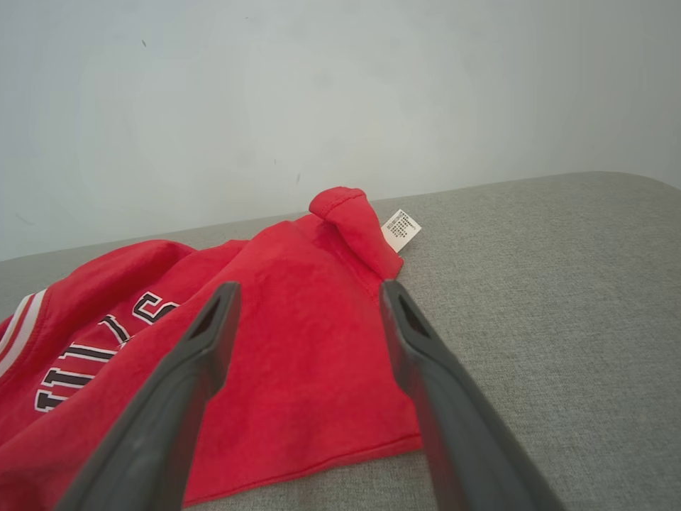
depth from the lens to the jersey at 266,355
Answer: 19.9 centimeters
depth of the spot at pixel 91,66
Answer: 51.3 centimeters
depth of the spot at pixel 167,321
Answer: 19.2 centimeters
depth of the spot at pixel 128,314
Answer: 25.8 centimeters
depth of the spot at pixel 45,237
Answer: 65.2 centimeters
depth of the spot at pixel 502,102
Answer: 52.5 centimeters
